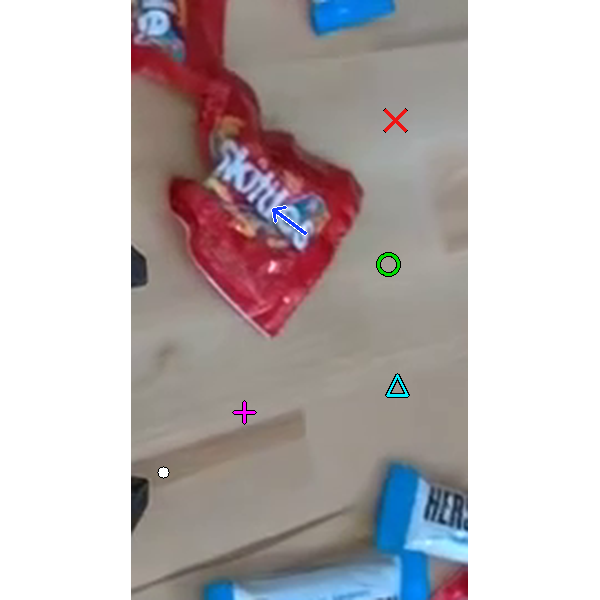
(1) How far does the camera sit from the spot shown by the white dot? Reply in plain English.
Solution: About 25.4 cm from the camera.
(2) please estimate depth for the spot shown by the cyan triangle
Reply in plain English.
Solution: Somewhere near 29.8 cm.
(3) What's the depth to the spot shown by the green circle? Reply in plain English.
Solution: Maybe 29.9 cm.
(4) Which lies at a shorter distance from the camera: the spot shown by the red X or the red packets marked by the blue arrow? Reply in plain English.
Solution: The red packets marked by the blue arrow is nearer.
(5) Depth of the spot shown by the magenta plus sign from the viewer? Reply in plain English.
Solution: The depth is 26.9 cm.
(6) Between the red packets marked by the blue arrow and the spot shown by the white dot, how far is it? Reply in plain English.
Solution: Roughly 10.3 cm in a straight line.
